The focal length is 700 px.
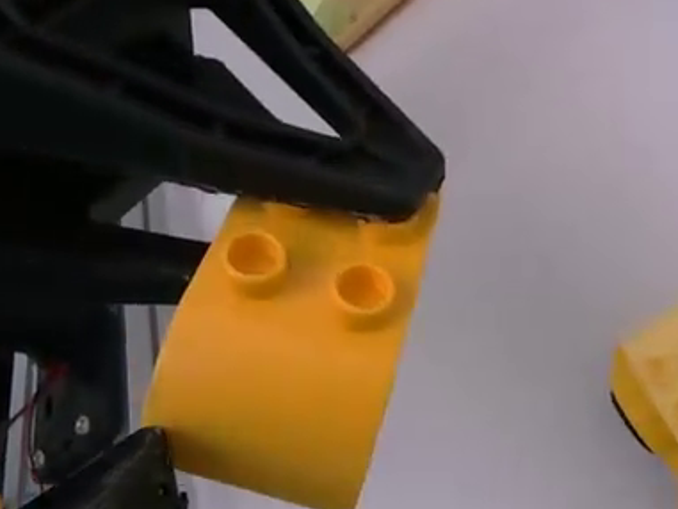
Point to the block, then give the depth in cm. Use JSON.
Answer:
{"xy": [292, 335], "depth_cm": 9.7}

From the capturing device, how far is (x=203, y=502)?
399mm

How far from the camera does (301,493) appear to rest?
10.1 cm

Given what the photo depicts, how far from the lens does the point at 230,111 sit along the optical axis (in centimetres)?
10.2

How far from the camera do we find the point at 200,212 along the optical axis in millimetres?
510

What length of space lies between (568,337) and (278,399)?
0.22 meters

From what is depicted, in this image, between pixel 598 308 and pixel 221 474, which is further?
pixel 598 308

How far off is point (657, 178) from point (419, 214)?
21.8cm

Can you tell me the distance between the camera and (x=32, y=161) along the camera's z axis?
0.452ft

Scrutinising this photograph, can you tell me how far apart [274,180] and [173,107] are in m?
0.02

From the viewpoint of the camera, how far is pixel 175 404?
0.10 metres

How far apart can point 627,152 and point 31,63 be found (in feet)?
0.87

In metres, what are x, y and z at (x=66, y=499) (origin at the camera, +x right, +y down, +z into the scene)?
(-0.028, 0.025, 0.078)

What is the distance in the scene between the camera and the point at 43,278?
0.13 m

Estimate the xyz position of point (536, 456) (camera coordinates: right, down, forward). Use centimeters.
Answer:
(8.0, 8.1, 27.9)

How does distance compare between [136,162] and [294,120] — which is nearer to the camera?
[136,162]

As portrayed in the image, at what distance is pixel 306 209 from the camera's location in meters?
0.11

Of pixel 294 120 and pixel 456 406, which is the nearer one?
pixel 456 406
